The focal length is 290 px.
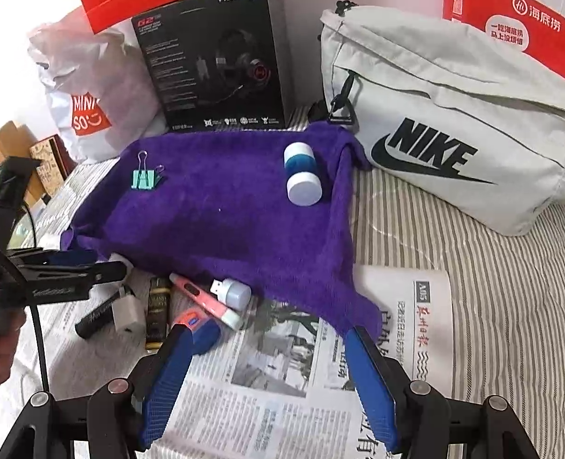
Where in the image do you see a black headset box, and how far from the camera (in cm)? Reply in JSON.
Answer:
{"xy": [217, 61], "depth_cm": 35.8}

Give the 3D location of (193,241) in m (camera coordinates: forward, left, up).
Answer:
(0.295, 0.095, -0.012)

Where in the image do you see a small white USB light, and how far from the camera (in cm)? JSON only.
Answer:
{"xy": [235, 291], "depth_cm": 23.1}

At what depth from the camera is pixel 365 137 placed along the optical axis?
31.3cm

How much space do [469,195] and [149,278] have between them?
35.3cm

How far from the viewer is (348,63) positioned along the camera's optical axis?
0.908 ft

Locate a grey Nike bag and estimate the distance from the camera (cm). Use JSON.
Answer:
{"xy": [463, 126], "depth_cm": 22.7}

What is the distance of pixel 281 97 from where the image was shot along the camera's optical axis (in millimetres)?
394

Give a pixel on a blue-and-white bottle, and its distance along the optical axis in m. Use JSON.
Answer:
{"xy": [302, 175], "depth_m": 0.291}

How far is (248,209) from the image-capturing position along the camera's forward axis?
0.317 meters

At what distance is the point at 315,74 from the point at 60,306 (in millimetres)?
517

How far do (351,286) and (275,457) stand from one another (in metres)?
0.149

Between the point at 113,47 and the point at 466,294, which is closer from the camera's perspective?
the point at 466,294

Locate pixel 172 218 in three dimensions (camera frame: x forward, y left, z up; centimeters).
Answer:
(32.3, 13.0, 1.4)

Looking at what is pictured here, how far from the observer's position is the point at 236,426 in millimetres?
175

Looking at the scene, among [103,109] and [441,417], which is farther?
[103,109]

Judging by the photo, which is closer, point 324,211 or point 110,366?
point 110,366

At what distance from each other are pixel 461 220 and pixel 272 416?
0.920 ft

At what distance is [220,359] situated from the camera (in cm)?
21.4

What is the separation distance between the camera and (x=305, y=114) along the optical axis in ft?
1.534

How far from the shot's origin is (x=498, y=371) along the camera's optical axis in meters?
0.171

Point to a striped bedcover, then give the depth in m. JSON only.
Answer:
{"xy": [496, 312], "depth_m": 0.206}

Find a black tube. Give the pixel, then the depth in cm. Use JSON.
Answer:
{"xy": [96, 315], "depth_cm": 23.8}
